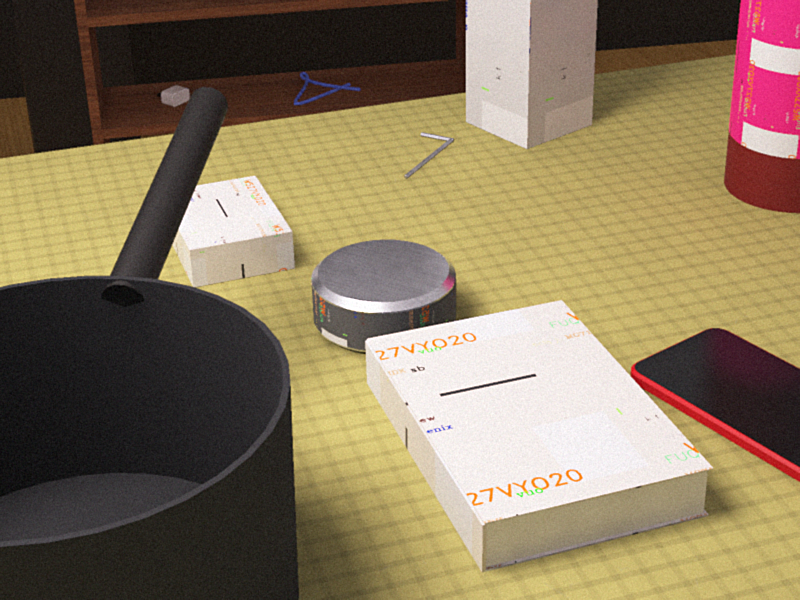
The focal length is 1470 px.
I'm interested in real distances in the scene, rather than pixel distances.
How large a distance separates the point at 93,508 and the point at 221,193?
1.006ft

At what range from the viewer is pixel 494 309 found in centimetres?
88.7

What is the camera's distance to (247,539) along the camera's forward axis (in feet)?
1.91

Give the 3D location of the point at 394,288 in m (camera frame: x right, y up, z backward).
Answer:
(-0.003, 0.007, -0.841)

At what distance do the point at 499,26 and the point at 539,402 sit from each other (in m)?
0.41

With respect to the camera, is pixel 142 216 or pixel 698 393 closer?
pixel 142 216

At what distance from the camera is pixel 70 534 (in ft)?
1.73

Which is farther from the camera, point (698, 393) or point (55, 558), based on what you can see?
point (698, 393)

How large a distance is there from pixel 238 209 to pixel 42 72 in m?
2.11

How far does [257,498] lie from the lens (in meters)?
0.58

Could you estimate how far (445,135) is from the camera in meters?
1.12

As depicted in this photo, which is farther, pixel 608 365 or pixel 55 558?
pixel 608 365

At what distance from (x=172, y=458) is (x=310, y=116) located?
477mm

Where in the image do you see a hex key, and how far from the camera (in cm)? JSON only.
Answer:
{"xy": [433, 154], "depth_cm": 108.0}

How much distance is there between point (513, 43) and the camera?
1.06 metres

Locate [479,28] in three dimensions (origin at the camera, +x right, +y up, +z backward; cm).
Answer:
(5.9, 20.1, -108.6)

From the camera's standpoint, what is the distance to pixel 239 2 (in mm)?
2263

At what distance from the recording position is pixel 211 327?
0.68 m

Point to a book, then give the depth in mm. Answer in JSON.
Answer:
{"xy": [533, 434], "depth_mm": 723}
